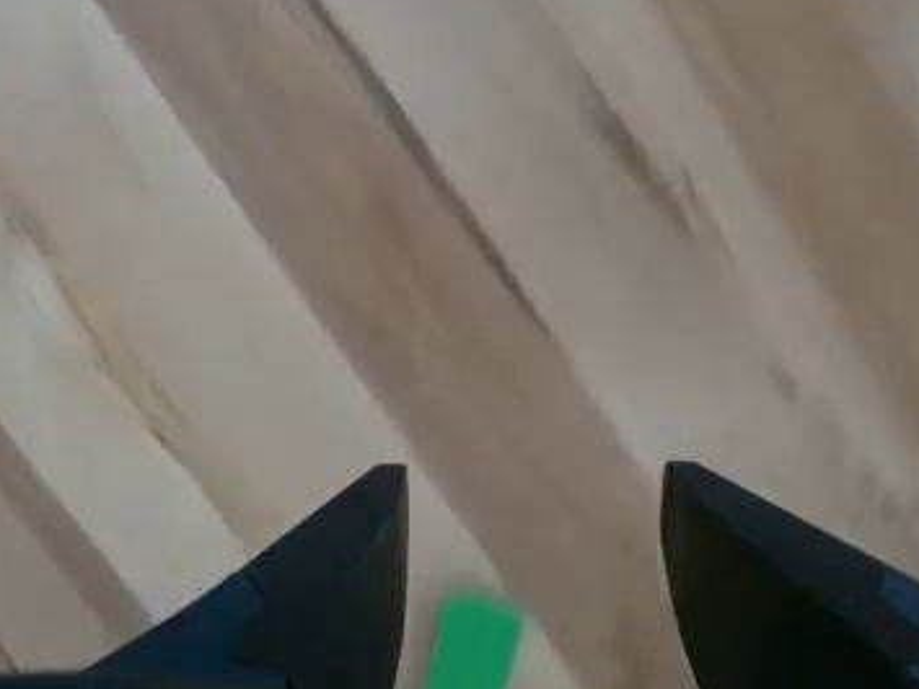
Operator: Compute the lateral displacement of the green eraser from the center of the fingertips. Roughly is fine. Tell me briefly.
Robot: Close to 1 centimetre left.
Operator: By how much should the gripper move forward to bring its tips level with the green eraser? Roughly is fine. Tell me briefly.
Robot: 7 centimetres ahead.
